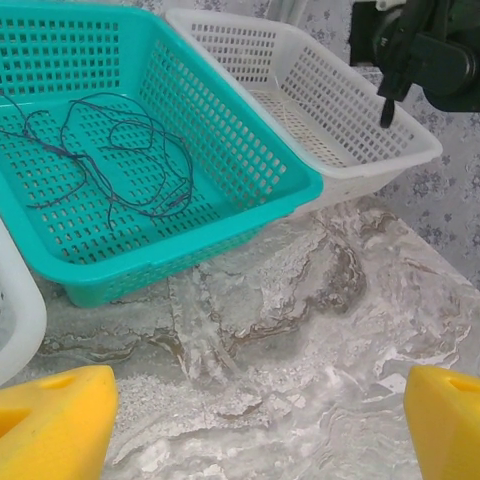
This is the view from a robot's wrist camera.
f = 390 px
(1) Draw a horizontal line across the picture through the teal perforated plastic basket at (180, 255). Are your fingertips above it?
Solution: No.
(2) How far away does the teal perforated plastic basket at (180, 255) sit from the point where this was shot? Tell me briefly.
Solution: About 0.260 m.
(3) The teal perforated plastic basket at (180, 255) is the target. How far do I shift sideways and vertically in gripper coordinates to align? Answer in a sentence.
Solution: Shift 0.052 m to the left and 0.049 m down.
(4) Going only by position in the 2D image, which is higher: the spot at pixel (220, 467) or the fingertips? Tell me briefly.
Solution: The fingertips are higher in the 2D image.
